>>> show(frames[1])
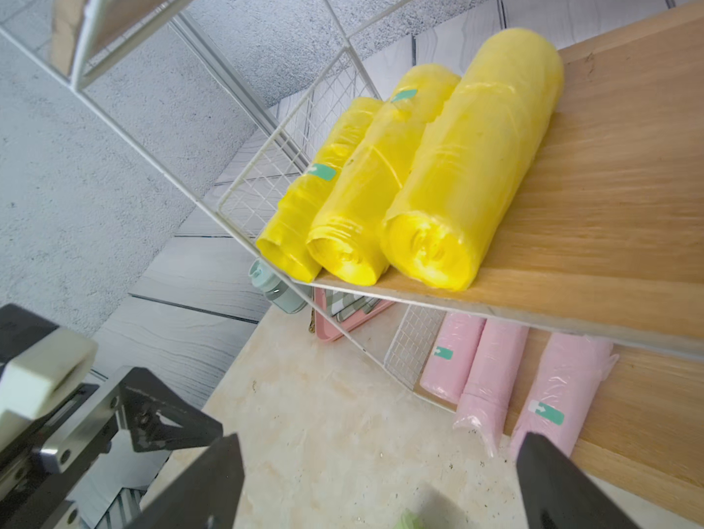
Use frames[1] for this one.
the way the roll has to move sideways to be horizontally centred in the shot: left.
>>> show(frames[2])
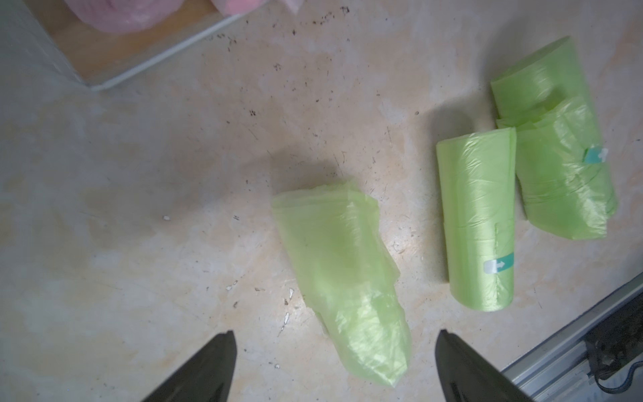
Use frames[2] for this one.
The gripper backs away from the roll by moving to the left.
